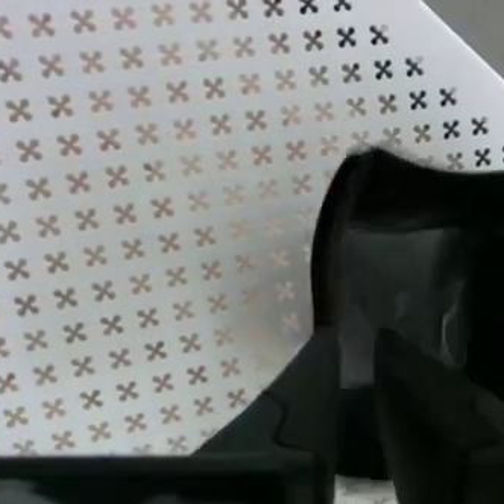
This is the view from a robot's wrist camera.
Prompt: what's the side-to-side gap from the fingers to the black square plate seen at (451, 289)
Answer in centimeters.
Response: 3.6cm right

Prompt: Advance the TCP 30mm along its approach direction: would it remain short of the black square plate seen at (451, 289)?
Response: Yes

